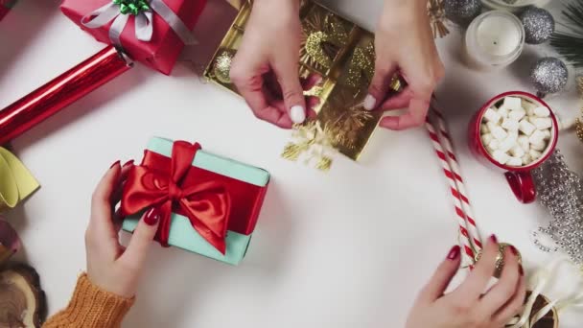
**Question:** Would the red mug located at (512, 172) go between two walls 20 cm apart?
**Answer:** yes

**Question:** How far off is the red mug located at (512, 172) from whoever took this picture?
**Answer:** 92.3 cm

